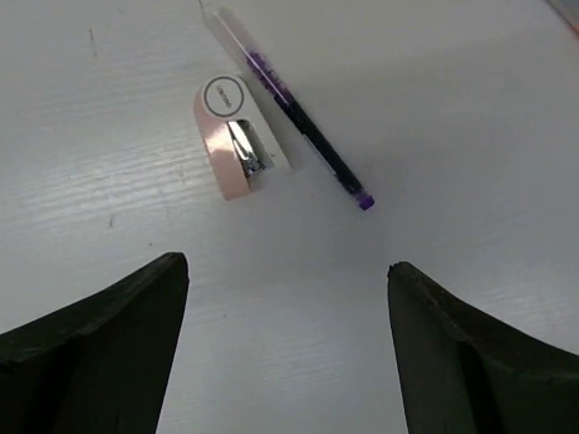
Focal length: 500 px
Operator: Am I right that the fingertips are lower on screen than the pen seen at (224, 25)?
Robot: yes
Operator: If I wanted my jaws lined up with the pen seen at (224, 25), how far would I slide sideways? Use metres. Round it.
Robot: 0.04 left
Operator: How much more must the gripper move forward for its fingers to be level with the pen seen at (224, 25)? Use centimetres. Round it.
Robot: 18
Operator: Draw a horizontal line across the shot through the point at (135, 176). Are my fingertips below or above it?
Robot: below
